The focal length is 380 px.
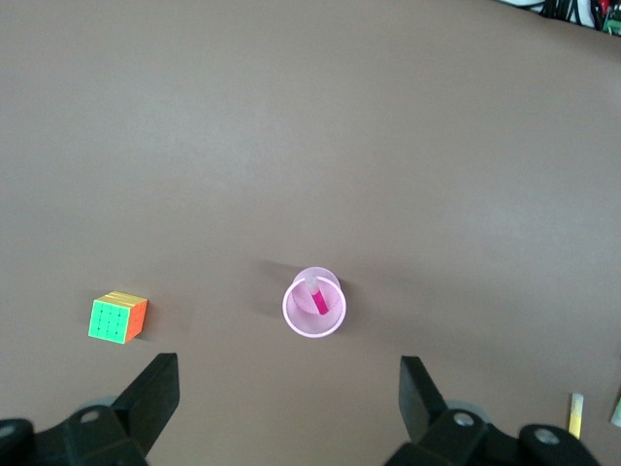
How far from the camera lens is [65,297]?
0.65 m

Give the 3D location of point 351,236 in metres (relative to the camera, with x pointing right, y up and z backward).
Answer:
(0.064, 0.001, -0.626)

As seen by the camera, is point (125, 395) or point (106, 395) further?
point (106, 395)

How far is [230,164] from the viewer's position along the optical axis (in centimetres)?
62.1

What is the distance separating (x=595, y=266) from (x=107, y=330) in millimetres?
802

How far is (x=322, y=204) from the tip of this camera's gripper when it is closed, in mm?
474

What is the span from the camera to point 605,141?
60.2 cm

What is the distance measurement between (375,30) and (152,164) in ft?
1.39

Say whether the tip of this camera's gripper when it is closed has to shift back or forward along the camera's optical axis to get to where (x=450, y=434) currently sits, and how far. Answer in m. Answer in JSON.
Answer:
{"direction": "back", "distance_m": 0.066}

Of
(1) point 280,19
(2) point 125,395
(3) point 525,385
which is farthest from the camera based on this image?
(3) point 525,385

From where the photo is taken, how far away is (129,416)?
114 mm

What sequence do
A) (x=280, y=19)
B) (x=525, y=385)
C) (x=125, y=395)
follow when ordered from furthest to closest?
(x=525, y=385)
(x=280, y=19)
(x=125, y=395)

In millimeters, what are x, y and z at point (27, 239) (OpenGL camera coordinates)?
(-489, -4, -638)

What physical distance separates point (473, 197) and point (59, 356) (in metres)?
0.76

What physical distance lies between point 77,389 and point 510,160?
2.756 ft

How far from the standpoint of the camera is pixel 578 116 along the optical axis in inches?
23.62

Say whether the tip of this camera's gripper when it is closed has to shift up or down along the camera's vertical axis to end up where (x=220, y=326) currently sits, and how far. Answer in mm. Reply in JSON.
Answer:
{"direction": "down", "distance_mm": 91}

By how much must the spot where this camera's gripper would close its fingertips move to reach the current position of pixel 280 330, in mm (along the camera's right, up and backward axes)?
(-45, -97, -478)

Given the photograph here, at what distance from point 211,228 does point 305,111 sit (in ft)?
0.81

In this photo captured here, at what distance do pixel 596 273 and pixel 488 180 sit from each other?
9.47 inches

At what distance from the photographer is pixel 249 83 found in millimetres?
609

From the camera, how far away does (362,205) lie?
621mm

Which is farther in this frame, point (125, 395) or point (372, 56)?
point (372, 56)

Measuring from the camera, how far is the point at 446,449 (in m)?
0.09

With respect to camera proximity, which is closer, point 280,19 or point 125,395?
point 125,395

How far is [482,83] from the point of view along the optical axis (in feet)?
1.97

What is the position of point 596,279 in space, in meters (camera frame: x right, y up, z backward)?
(0.472, -0.070, -0.622)
